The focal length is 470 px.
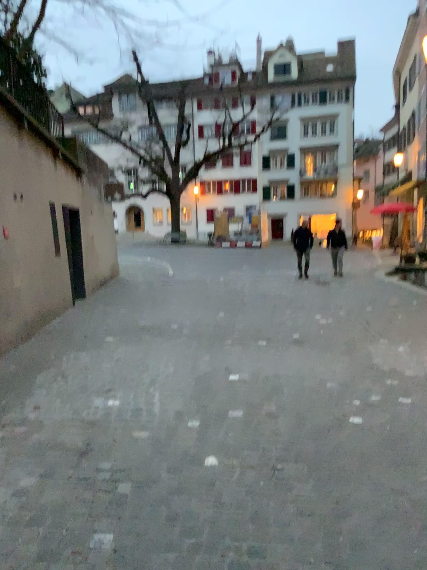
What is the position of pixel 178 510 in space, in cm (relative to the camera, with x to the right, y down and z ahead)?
(-17, 112, 230)

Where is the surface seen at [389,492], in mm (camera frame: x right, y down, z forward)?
(910, 1097, 2434)

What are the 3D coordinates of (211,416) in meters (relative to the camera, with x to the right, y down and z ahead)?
(-0.01, 1.00, 3.42)

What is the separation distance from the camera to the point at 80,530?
2.14 meters

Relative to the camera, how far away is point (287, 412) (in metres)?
3.50

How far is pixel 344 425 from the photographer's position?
3.24 metres

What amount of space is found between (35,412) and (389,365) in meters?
3.19

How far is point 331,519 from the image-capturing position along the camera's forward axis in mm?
2223

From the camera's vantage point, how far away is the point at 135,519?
2.22 m

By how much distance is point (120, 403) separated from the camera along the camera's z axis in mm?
3668

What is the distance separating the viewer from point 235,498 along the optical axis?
7.84ft

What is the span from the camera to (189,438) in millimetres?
3059

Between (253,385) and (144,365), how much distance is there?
1177 mm

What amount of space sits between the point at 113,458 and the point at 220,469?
637 millimetres

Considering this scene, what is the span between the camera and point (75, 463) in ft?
8.96

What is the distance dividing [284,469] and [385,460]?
1.98 feet
